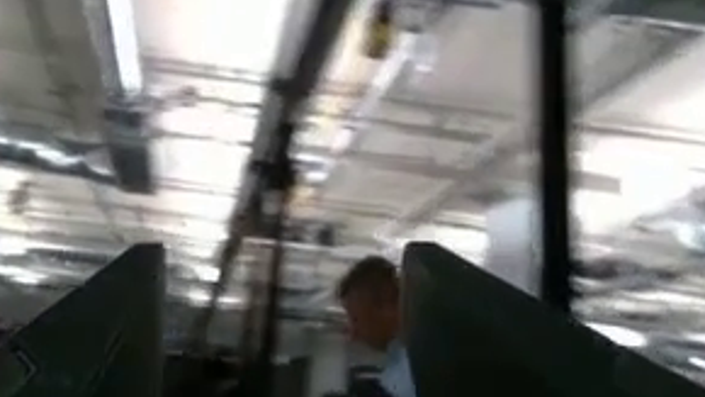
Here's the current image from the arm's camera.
true distance the point at (120, 110) to the point at (453, 59): 5 ft
the point at (475, 157) distance from the point at (205, 49): 4 ft
depth of the point at (475, 157): 11 ft
more distant of the point at (205, 49) / the point at (611, 376): The point at (205, 49)
